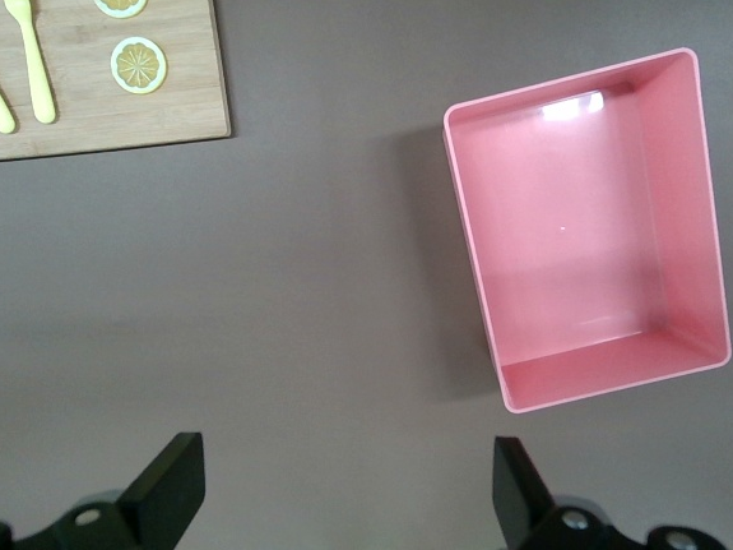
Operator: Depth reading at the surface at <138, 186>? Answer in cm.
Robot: 57.9 centimetres
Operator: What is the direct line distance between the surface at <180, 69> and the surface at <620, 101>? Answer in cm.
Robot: 49.1 centimetres
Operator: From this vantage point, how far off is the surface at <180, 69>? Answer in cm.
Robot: 54.1 centimetres
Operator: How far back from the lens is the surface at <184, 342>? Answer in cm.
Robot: 61.3 centimetres
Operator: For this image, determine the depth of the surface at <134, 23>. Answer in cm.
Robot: 53.4 centimetres
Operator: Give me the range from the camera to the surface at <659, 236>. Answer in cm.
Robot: 56.0 centimetres
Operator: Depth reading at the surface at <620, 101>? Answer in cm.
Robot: 53.8 centimetres
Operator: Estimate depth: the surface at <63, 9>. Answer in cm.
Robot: 53.5 centimetres
